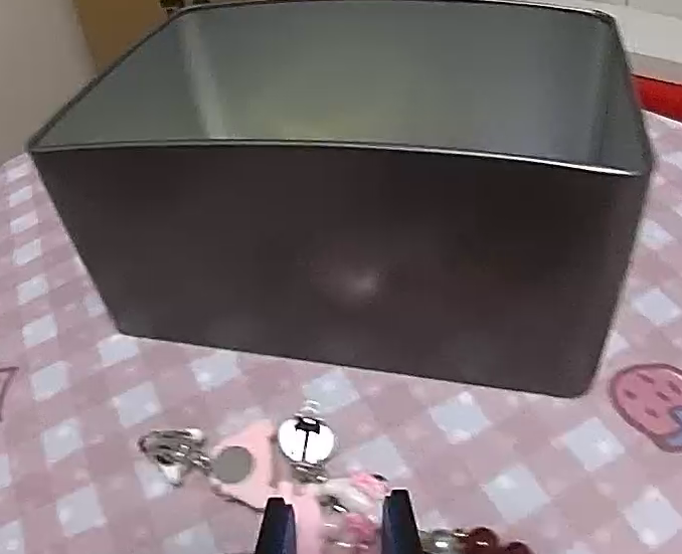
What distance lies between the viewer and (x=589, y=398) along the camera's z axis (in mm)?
150

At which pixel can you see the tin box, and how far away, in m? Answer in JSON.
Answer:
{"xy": [344, 226], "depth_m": 0.131}

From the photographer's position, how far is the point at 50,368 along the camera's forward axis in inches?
7.03

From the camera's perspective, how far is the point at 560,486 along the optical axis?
0.439ft

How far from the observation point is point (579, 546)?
0.122 metres

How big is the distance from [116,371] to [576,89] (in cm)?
16.8

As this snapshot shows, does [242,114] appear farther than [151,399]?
Yes

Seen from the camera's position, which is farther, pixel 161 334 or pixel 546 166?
pixel 161 334

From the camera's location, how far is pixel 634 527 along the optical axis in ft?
0.404

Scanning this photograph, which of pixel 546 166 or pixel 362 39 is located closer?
pixel 546 166

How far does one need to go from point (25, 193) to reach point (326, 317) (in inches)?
7.15

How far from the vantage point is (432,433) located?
148 mm

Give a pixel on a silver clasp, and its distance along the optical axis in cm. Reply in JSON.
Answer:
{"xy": [172, 452], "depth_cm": 14.8}

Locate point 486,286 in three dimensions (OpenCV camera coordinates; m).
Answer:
(0.031, 0.002, 0.132)

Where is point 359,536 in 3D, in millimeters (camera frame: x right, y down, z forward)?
(4, 57, 129)

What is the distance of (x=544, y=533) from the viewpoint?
0.125 meters

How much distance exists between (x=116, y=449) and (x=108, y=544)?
28 millimetres

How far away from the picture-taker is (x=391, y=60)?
200 mm

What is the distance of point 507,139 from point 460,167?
0.106 meters
